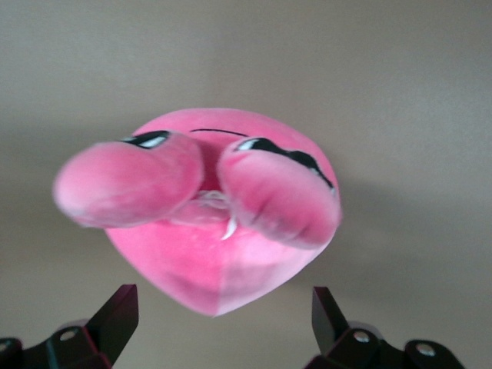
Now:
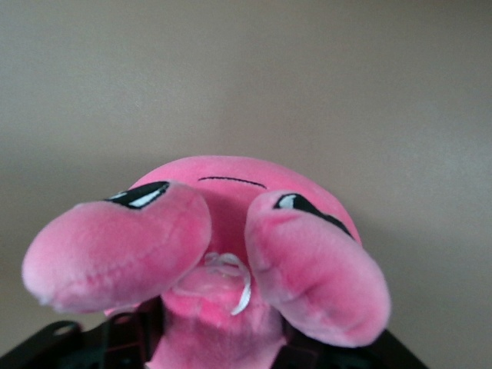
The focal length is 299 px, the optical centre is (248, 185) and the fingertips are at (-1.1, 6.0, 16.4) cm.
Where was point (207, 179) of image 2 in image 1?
[198, 131]
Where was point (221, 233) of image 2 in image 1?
[210, 176]
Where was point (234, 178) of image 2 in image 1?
[221, 130]
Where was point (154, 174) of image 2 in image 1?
[151, 125]
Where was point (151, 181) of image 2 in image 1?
[151, 130]
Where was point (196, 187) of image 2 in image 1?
[190, 137]
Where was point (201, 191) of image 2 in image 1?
[195, 140]
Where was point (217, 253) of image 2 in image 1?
[207, 190]
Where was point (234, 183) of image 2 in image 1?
[221, 134]
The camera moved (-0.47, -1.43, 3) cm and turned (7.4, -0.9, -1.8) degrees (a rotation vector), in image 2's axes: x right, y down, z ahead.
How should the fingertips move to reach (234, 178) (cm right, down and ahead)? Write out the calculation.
Match in image 1: (221, 130)
Lens distortion: small
Without the rotation = (221, 130) rotated by (-7.4, 0.9, 1.8) degrees = (227, 169)
Shift in y = 169 - 178 = -9 px, too small to triangulate
Estimated depth ≈ 18.2 cm
Right of the camera = (x - centre x) × depth / focal length = (234 - 248) × 18.2 / 299 = -0.9 cm
Down from the camera = (y - centre y) × depth / focal length = (178 - 185) × 18.2 / 299 = -0.4 cm
Offset = (right, down, depth) - fingertips = (-0.9, -0.4, 18.2) - (-1.1, 6.0, 16.4) = (0.2, -6.4, 1.8) cm
Is that point where the fingertips would close? no
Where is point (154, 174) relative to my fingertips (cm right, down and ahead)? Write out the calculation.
Match in image 1: (151, 125)
Lens distortion: small, but the shift is too small to rely on once the turn is undone
Estimated depth ≈ 22.9 cm
Right of the camera = (x - centre x) × depth / focal length = (154 - 248) × 22.9 / 299 = -7.2 cm
Down from the camera = (y - centre y) × depth / focal length = (174 - 185) × 22.9 / 299 = -0.8 cm
Offset = (right, down, depth) - fingertips = (-7.2, -0.8, 22.9) - (-1.1, 6.0, 16.4) = (-6.1, -6.8, 6.5) cm
Is that point where the fingertips would close? no
